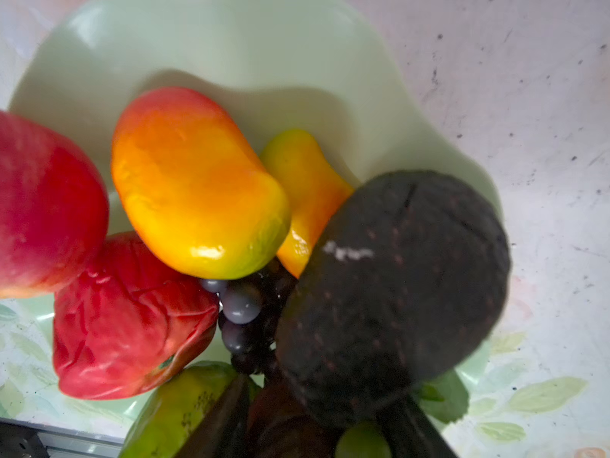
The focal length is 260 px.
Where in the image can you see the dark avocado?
(395,278)

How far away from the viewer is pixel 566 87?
0.121 metres

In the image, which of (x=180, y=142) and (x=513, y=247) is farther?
(x=513, y=247)

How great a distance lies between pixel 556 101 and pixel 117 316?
0.216 meters

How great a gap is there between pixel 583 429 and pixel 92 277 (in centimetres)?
34.0

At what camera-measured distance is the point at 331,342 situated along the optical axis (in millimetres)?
62

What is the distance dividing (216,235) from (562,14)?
169 millimetres

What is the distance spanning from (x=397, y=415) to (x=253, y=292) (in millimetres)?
76

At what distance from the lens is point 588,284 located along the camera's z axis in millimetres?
148

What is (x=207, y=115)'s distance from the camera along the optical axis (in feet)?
0.300

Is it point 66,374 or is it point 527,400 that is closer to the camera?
point 66,374

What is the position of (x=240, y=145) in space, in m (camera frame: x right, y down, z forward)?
(-0.022, -0.027, 0.093)

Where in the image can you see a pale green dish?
(233, 48)

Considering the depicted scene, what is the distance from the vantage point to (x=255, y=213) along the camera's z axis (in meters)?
0.083

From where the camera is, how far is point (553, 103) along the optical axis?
0.405ft

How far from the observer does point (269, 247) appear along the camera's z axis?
9.1 cm

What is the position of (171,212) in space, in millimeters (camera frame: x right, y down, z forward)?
(-41, -4, 80)

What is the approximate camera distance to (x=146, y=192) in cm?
8.2

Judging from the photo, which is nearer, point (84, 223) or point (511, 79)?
point (84, 223)
